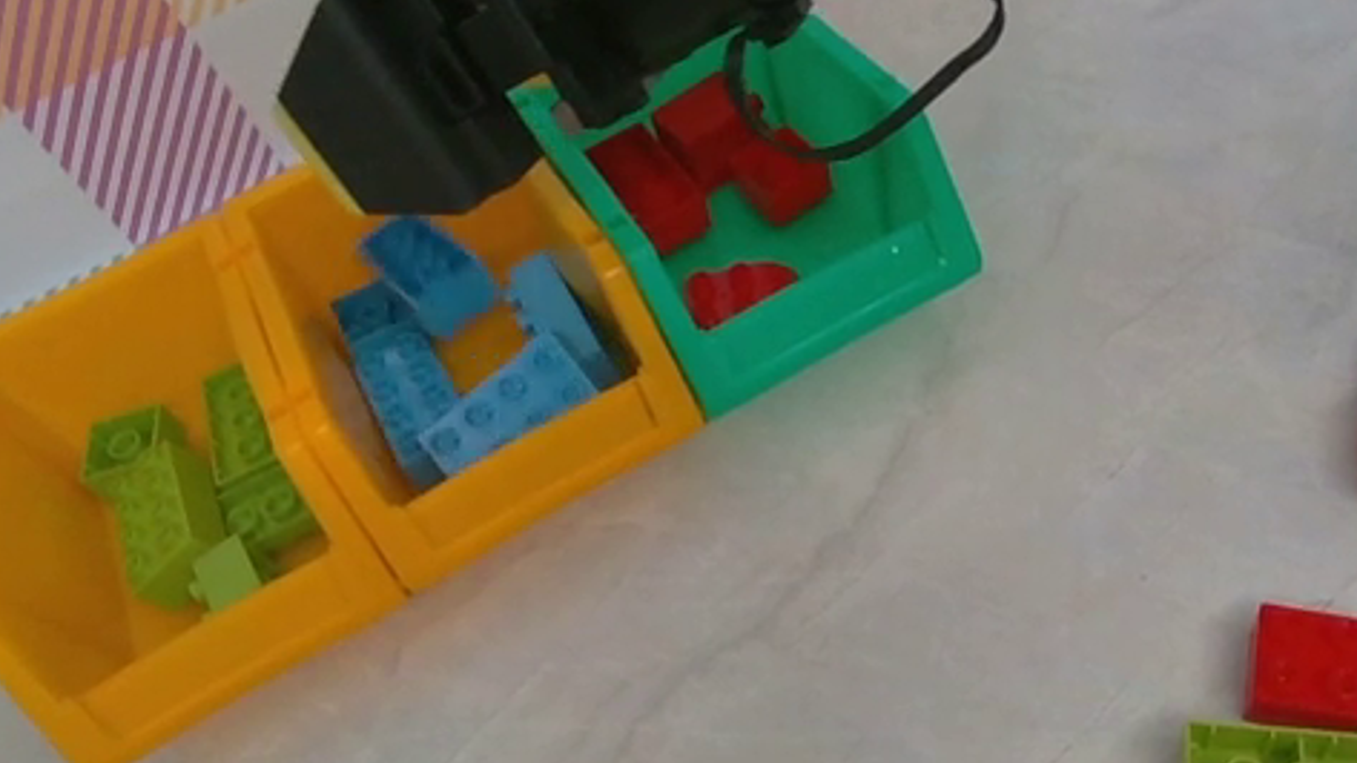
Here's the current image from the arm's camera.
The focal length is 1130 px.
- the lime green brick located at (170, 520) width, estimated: 3.7 centimeters
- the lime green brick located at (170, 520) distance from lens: 41.6 centimeters
